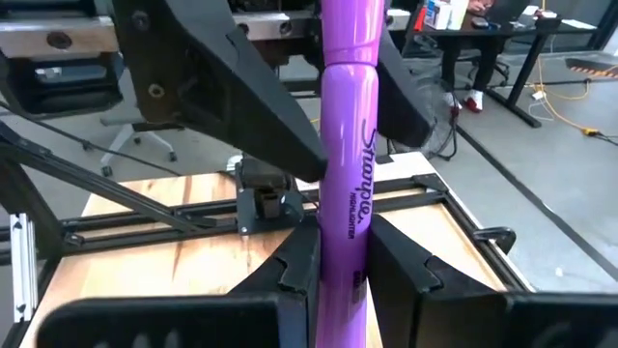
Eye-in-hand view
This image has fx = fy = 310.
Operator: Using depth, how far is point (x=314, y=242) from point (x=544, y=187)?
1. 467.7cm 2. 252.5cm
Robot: 2
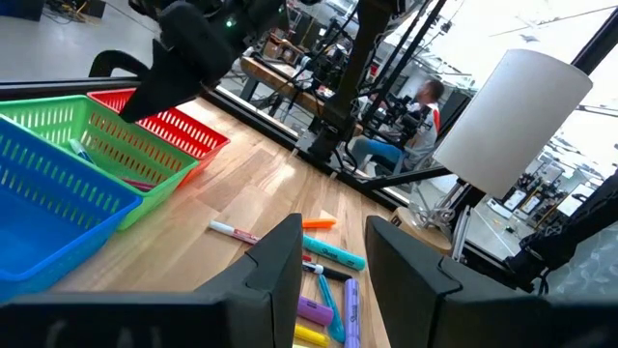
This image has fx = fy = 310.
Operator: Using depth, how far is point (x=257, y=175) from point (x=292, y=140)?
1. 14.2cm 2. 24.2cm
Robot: 2
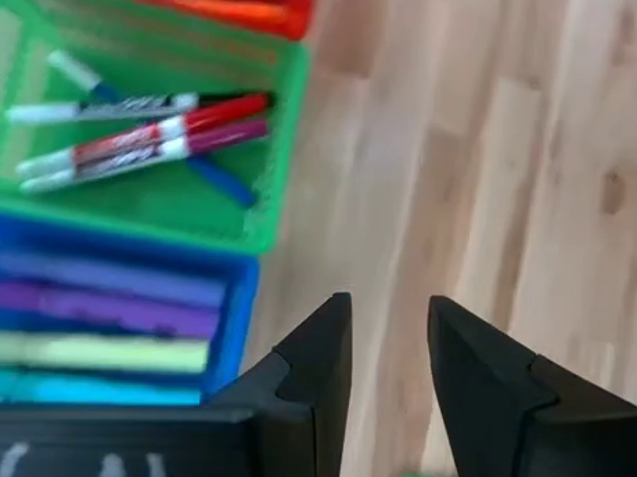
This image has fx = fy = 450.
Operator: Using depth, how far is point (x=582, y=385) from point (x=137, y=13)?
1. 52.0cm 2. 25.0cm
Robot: 2
